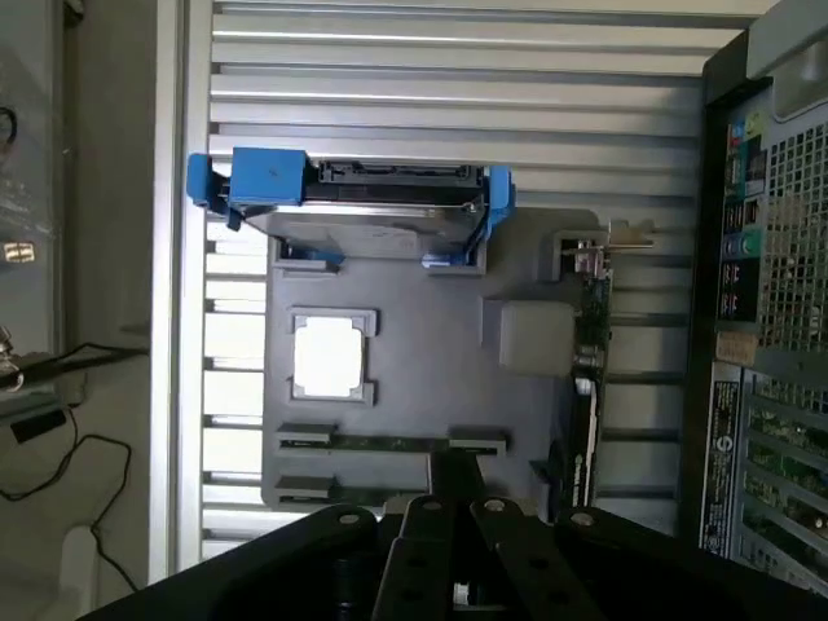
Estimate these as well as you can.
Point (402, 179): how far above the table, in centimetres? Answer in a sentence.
Relative to the table, the height of point (402, 179) is 15.1cm.
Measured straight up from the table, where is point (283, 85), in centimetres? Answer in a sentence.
Relative to the table, the height of point (283, 85) is 0.0cm.
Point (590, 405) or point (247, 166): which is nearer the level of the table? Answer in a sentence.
Of point (590, 405) and point (247, 166), point (590, 405) is lower.
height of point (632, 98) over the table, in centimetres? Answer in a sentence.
Relative to the table, the height of point (632, 98) is 0.0cm.
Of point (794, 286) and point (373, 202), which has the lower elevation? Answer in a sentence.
The one that's lower is point (794, 286).
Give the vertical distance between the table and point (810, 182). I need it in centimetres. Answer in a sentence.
Relative to the table, the height of point (810, 182) is 8.2cm.
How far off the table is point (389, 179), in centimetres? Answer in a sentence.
Relative to the table, the height of point (389, 179) is 15.1cm.
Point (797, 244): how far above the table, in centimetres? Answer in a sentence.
Point (797, 244) is 7.5cm above the table.
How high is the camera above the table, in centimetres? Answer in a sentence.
The lens's height over the table is 34.0cm.
